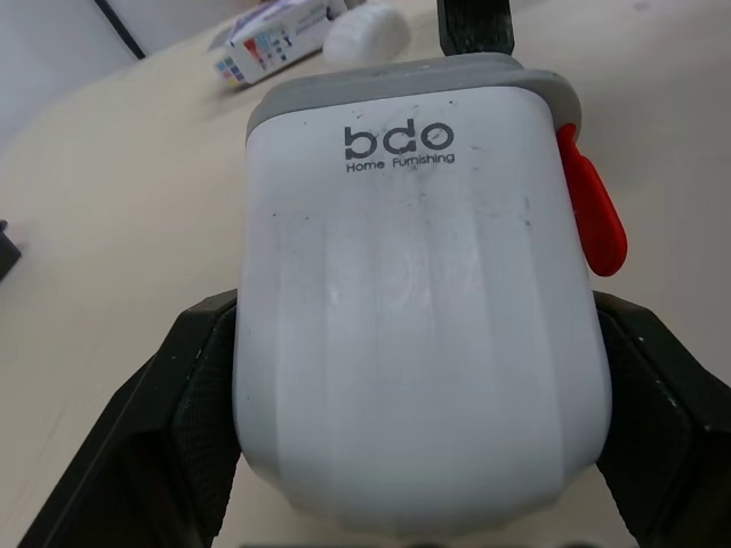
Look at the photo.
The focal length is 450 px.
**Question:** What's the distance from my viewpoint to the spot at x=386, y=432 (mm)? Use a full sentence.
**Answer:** Measured from the camera, the spot at x=386, y=432 is 64 millimeters away.

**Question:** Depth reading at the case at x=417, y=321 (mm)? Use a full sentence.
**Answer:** The camera's distance to the case at x=417, y=321 comes out to 68 millimeters.

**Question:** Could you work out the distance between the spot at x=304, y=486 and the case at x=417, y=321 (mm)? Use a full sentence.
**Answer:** In the real scene, the spot at x=304, y=486 and the case at x=417, y=321 are separated by 30 millimeters, point to point.

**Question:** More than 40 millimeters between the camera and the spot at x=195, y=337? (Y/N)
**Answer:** Y

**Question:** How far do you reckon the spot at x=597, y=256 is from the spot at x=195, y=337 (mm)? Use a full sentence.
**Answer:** In the real scene, the spot at x=597, y=256 and the spot at x=195, y=337 are separated by 78 millimeters, point to point.

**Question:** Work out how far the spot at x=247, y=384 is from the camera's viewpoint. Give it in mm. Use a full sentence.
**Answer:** The distance between the lens and the spot at x=247, y=384 is 70 millimeters.

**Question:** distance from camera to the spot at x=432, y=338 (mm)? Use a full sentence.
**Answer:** Seen from the camera, the spot at x=432, y=338 lies at a depth of 67 millimeters.

